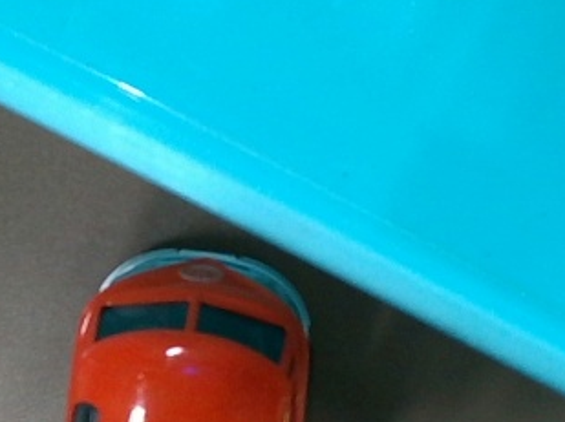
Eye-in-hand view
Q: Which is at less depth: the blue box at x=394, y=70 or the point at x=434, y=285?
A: point at x=434, y=285
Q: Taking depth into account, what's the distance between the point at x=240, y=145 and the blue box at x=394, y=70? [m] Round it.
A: 0.04
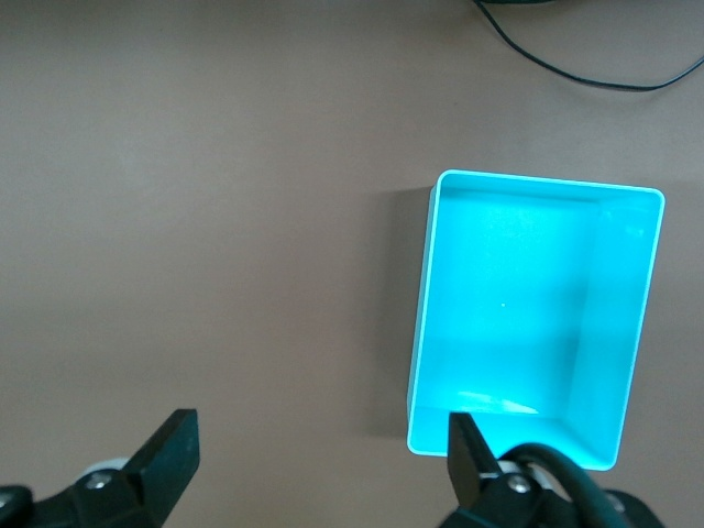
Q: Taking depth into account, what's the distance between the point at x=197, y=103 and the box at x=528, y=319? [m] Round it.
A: 0.51
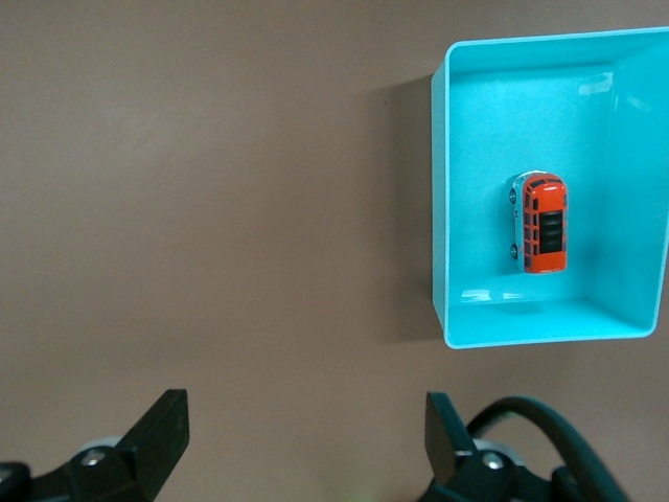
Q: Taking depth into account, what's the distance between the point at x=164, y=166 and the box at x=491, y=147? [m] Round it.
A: 0.41
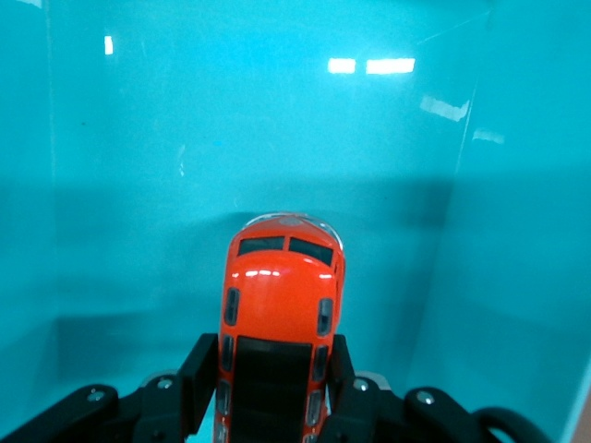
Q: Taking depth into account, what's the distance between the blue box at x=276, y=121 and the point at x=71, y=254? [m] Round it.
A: 0.13
